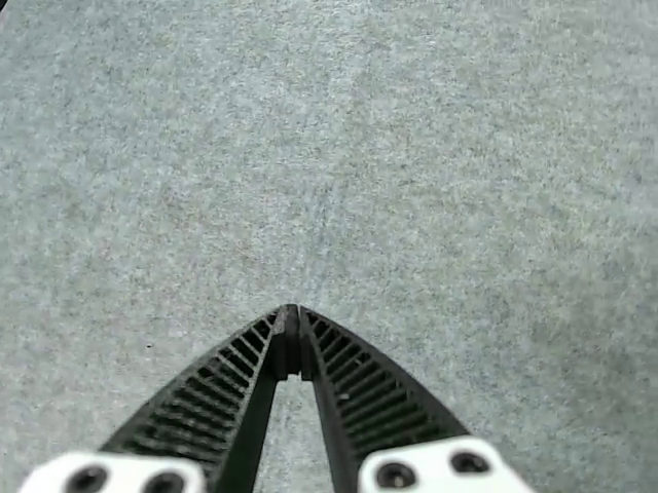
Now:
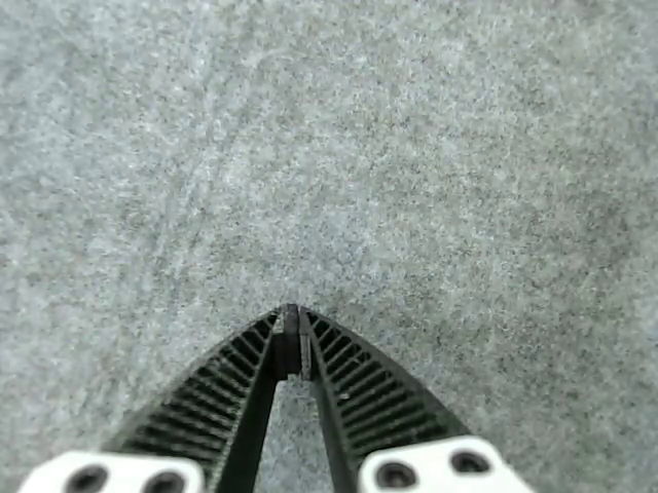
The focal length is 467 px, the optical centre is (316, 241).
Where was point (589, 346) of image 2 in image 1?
[497, 361]
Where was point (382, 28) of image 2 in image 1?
[379, 229]
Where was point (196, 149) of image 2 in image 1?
[304, 293]
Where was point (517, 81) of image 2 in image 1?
[443, 244]
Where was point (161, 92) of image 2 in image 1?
[286, 270]
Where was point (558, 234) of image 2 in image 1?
[474, 310]
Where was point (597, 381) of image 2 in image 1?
[504, 377]
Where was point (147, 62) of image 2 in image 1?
[278, 258]
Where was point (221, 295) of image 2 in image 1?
hidden
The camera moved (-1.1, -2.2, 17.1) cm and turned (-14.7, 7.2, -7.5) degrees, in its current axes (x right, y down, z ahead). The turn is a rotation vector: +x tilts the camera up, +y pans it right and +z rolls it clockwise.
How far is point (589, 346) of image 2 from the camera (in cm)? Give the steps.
Same point in image 1: (497, 361)
Lens distortion: small
With the camera's turn undone = (497, 361) rotated by (14.7, -7.2, 7.5) degrees = (419, 254)
Disparity in x = 419 − 589 = -170 px
Pixels from centre = 419 − 316 = 103 px
Depth = (focal length × move right − pixels from centre × move ahead) ÷ disparity = (467 × (-1.1) − 103 × 17.1) ÷ (-170) = (-513.7 − 1761.3) ÷ (-170) = -2275 ÷ (-170) = 13.4 cm
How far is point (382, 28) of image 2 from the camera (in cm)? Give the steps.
Same point in image 1: (379, 229)
Lens distortion: small
With the camera's turn undone = (379, 229) rotated by (14.7, -7.2, 7.5) degrees = (330, 111)
Disparity in y = 111 − 28 = 83 px
Pixels from centre = 111 − 241 = -130 px
Depth = (focal length × move down − pixels from centre × move ahead) ÷ disparity = (467 × (-2.2) − (-130) × 17.1) ÷ 83 = (-1027.4 − (-2223)) ÷ 83 = 1195.6 ÷ 83 = 14.4 cm
